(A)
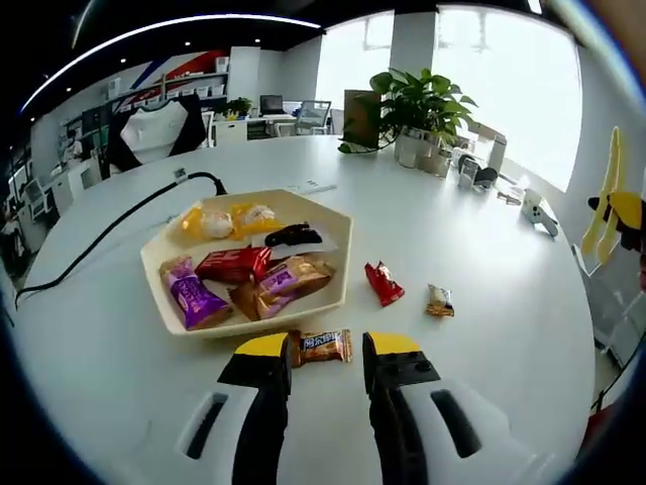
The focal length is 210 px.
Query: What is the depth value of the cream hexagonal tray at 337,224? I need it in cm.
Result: ~22.7 centimetres.
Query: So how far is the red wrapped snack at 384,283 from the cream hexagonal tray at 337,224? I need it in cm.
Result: ~8.2 centimetres.
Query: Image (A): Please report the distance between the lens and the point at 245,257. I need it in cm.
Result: ~15.5 centimetres.
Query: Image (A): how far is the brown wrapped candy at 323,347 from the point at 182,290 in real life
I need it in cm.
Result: ~11.6 centimetres.
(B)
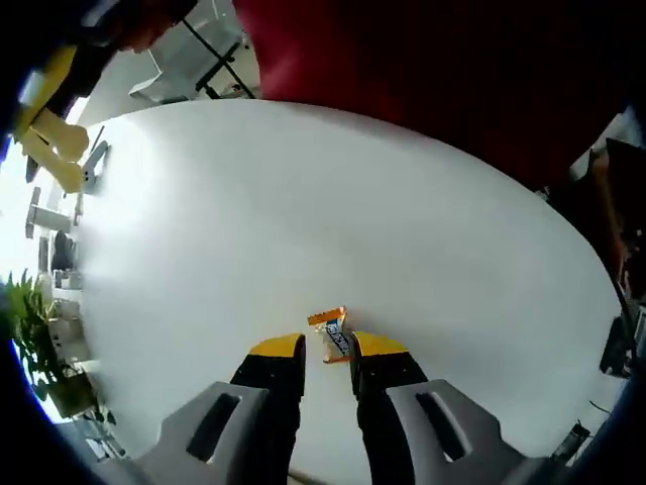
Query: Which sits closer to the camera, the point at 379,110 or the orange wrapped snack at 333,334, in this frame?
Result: The orange wrapped snack at 333,334.
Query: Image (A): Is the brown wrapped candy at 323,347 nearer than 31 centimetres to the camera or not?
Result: Yep.
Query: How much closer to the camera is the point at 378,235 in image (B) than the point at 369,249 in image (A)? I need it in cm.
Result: 9.6 centimetres.
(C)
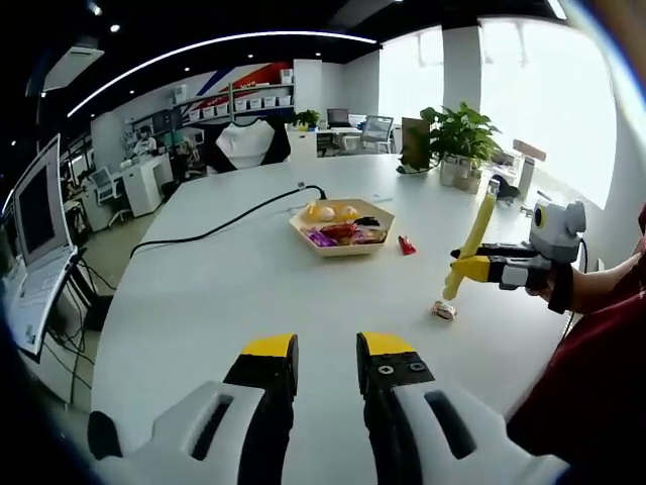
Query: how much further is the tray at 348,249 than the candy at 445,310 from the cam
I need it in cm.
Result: ~10.2 centimetres.
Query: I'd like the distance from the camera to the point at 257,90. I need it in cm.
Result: ~367.8 centimetres.
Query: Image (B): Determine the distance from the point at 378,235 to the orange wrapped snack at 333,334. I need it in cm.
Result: ~7.2 centimetres.
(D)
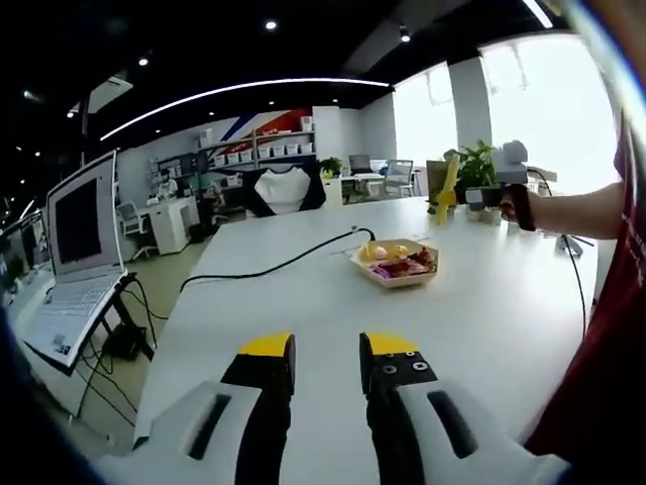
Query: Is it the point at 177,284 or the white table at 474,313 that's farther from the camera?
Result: The point at 177,284.
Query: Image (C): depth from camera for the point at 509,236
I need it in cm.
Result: ~43.5 centimetres.
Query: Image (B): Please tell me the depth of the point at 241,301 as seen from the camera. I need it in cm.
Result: ~15.2 centimetres.
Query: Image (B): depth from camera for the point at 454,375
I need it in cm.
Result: ~11.8 centimetres.
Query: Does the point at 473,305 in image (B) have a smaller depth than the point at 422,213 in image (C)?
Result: Yep.
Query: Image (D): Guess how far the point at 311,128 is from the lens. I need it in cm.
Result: ~449.9 centimetres.
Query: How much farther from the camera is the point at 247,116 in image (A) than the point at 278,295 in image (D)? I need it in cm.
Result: 183.2 centimetres.
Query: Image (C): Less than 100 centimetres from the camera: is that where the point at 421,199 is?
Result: Yep.
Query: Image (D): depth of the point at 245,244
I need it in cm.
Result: ~71.8 centimetres.
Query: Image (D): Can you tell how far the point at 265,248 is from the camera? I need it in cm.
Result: ~66.5 centimetres.
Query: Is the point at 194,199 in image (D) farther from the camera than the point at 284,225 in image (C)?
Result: Yep.
